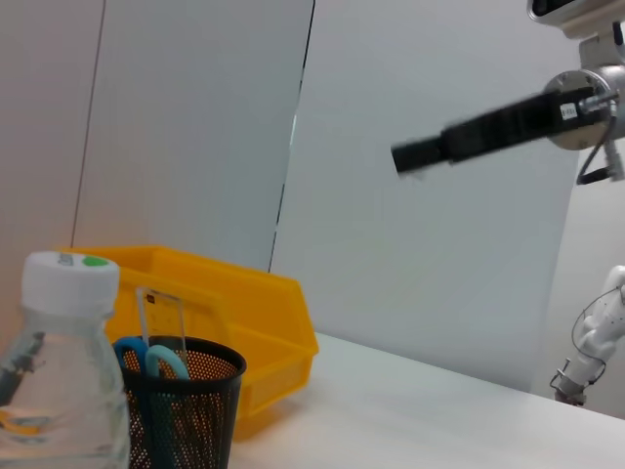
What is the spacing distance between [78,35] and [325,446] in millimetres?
414

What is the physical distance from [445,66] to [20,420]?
757 millimetres

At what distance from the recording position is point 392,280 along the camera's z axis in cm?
86.4

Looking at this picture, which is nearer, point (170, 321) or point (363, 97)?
point (170, 321)

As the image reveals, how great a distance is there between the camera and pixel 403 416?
0.61 m

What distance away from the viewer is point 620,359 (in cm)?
237.5

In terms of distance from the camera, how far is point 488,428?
2.050 ft

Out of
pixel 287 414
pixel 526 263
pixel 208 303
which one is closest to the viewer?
pixel 208 303

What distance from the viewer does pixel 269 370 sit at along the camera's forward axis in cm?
49.1

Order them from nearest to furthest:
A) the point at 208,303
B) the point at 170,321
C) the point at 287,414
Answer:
1. the point at 170,321
2. the point at 208,303
3. the point at 287,414

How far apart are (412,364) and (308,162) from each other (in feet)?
1.10

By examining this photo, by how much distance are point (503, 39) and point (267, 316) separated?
50.5cm

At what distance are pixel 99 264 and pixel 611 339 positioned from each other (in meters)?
1.90

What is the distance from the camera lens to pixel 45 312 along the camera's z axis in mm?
203

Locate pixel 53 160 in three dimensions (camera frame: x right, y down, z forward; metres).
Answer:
(-0.219, -0.066, 0.521)

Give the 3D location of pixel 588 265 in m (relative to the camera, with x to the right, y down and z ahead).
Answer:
(1.124, 0.113, 2.388)

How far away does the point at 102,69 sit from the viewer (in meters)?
0.55

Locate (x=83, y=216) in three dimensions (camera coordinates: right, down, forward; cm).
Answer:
(-21.0, -1.9, 56.5)

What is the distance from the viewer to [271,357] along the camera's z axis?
579 millimetres

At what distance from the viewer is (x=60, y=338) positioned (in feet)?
0.67

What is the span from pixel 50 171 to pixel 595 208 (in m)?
2.31

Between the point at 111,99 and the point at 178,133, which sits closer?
the point at 111,99

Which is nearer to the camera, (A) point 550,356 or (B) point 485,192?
(B) point 485,192
